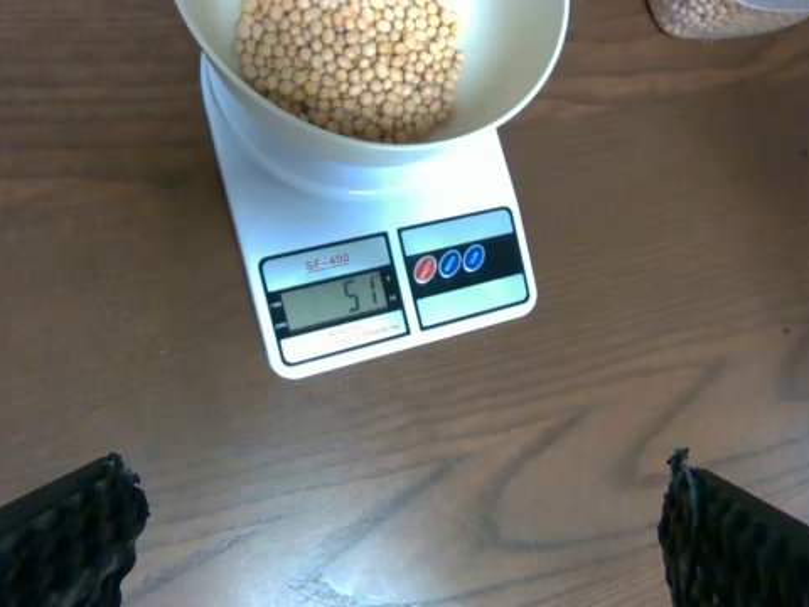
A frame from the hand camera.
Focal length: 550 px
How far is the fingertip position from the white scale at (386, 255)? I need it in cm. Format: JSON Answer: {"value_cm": 20.0}
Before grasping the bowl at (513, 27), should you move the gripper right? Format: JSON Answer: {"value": true}
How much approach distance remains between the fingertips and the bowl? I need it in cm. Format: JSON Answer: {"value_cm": 21.8}
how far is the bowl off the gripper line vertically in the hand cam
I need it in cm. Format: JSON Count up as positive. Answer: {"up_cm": 7.6}
